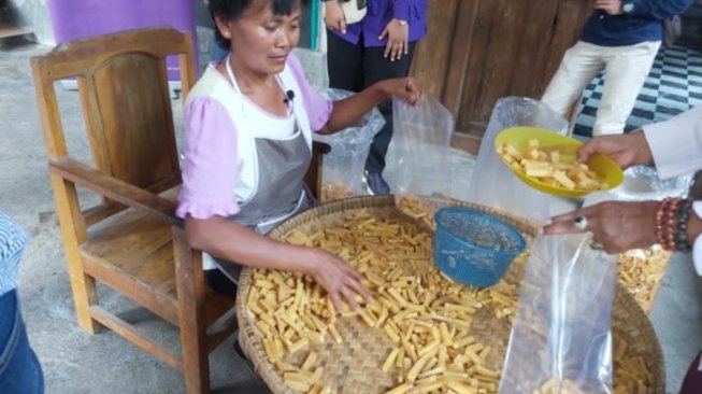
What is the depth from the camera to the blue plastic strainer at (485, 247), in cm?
112.0
